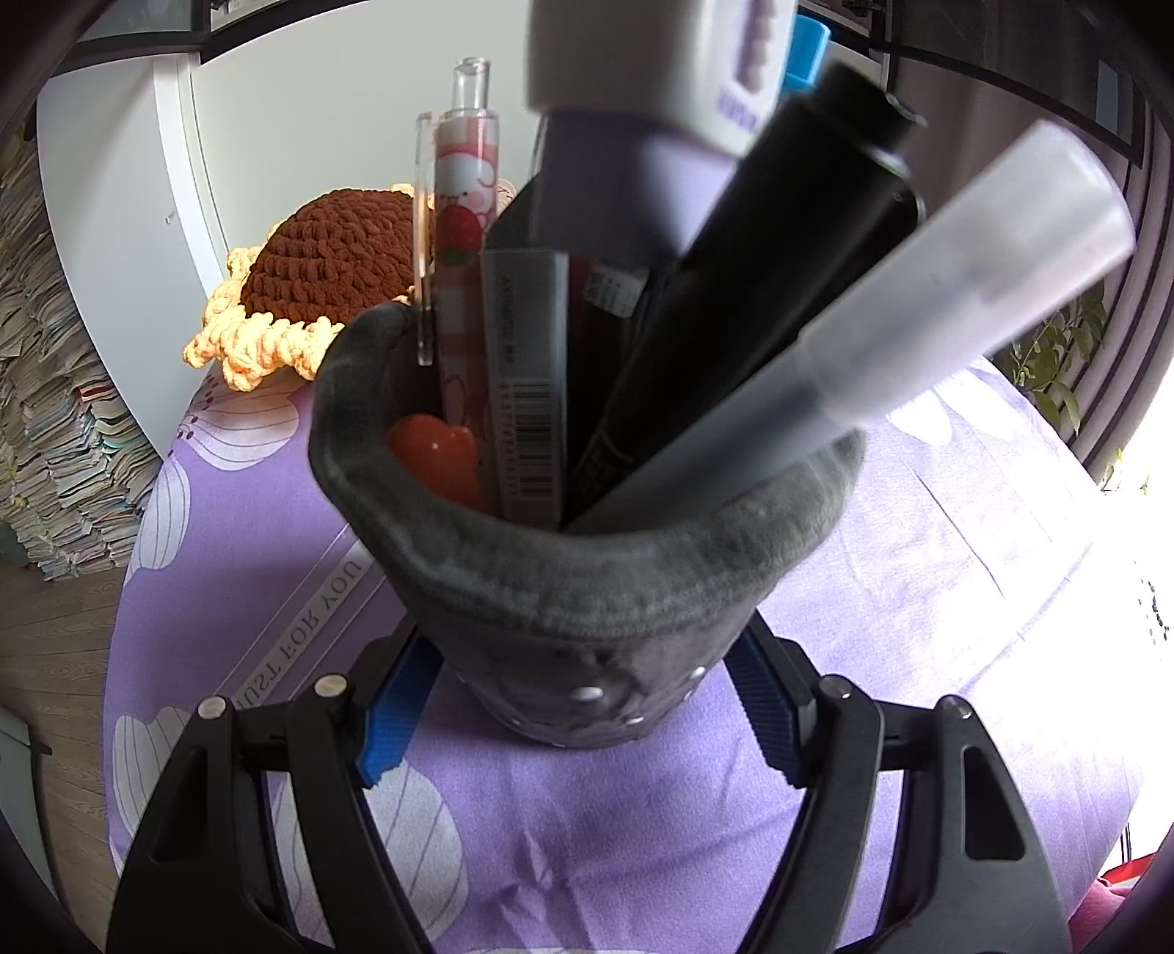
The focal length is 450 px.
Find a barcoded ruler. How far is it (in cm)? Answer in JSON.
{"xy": [529, 389], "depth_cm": 5.7}
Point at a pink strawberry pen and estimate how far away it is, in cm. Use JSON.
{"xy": [461, 243], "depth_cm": 5.6}
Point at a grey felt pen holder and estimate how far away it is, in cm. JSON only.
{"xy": [587, 579], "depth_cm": 3.6}
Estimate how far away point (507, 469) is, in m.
0.063
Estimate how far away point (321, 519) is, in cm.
15.2
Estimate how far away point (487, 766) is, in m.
0.099
